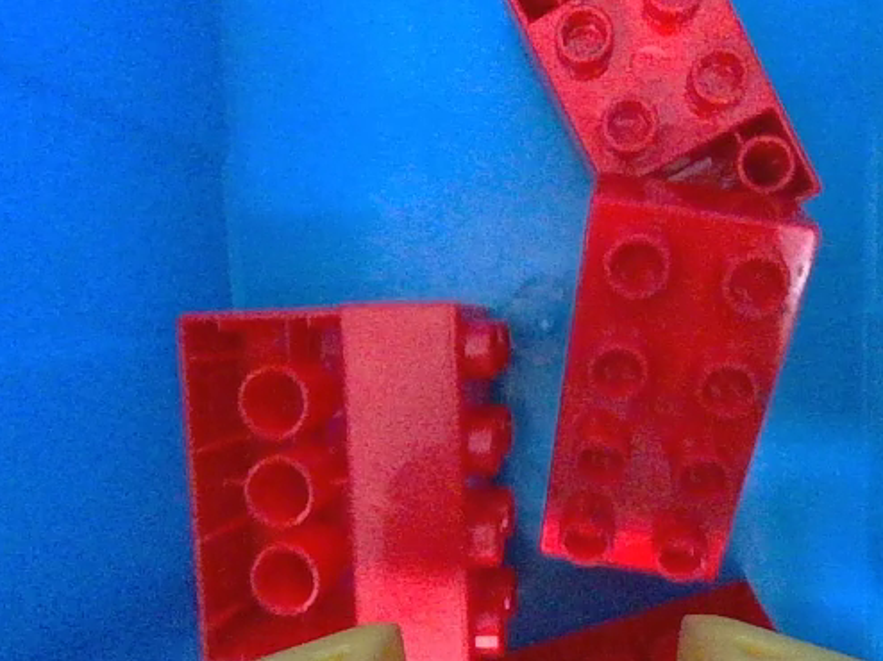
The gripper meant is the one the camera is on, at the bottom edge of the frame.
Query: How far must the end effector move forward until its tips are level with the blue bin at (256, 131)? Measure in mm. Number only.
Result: 80
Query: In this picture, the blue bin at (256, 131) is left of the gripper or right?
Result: left
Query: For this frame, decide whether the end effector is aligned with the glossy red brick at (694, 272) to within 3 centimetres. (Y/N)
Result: N
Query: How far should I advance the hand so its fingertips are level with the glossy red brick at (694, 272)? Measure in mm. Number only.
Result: 28
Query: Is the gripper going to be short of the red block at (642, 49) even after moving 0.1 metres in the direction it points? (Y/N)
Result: N
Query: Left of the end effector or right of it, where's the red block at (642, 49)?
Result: right
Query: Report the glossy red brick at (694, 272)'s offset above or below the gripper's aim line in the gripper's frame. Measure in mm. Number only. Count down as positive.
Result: -45
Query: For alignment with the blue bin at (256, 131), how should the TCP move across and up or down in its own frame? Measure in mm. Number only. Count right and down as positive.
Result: (-57, -59)
